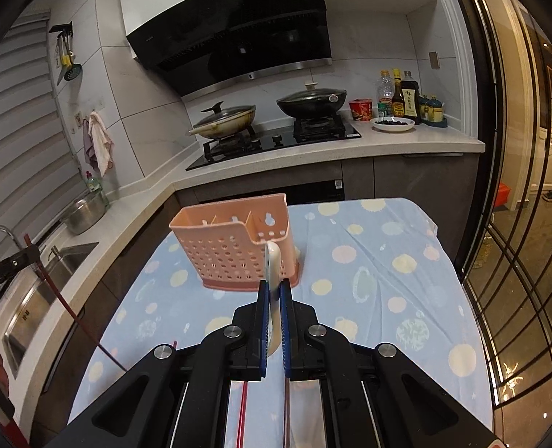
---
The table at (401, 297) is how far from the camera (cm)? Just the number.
29.6
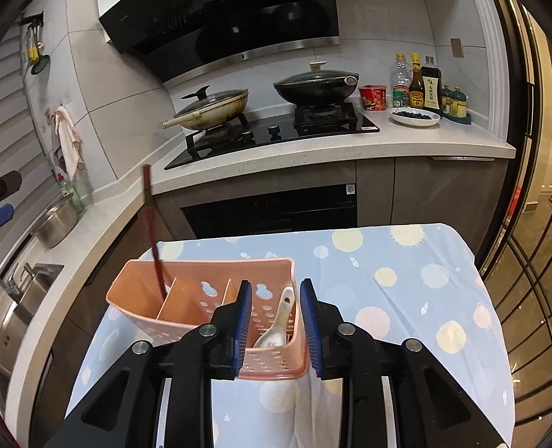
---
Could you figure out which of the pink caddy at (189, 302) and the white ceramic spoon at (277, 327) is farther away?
pink caddy
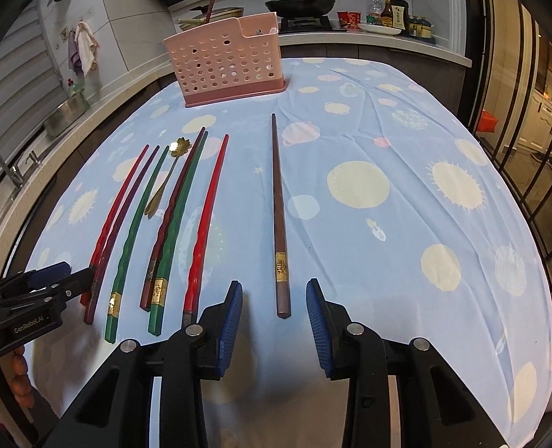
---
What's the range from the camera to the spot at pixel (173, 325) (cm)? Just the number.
12.2
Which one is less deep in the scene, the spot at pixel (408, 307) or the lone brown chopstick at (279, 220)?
spot at pixel (408, 307)
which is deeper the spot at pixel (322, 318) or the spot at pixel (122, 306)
spot at pixel (122, 306)
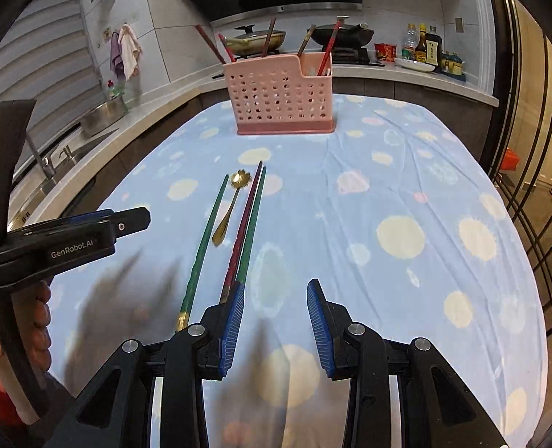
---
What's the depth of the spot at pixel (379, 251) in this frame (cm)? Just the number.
19.1
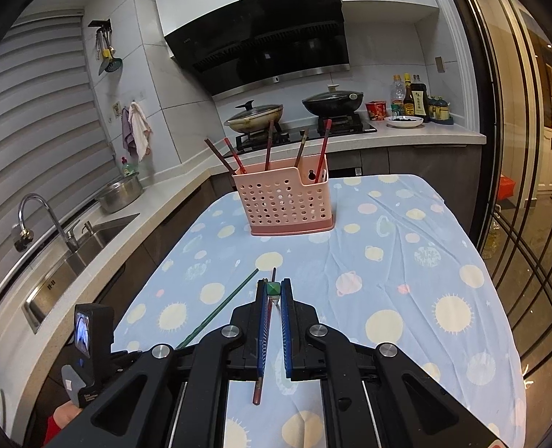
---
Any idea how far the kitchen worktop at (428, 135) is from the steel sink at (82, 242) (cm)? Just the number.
156.7
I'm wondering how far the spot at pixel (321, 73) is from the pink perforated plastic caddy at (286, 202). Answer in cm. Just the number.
112.7
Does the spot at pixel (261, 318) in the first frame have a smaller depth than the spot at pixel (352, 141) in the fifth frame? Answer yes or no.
yes
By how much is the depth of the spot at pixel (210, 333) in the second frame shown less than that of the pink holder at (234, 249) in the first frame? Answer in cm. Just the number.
26.2
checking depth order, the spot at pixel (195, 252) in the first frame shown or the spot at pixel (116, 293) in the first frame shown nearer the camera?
spot at pixel (195, 252) in the first frame shown
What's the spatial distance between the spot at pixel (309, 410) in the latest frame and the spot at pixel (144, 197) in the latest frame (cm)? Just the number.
101.9
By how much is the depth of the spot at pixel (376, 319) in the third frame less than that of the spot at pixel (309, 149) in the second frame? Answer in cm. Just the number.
46.3
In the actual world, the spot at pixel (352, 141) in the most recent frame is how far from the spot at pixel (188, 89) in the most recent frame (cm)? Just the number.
97.4
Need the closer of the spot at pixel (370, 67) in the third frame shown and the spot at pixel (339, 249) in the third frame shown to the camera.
spot at pixel (339, 249) in the third frame shown
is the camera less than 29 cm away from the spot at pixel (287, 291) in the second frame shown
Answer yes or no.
yes
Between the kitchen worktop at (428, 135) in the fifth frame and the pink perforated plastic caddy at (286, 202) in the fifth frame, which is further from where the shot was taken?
kitchen worktop
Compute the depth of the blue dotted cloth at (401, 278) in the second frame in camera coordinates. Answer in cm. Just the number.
28.3
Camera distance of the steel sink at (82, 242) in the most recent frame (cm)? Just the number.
73.4
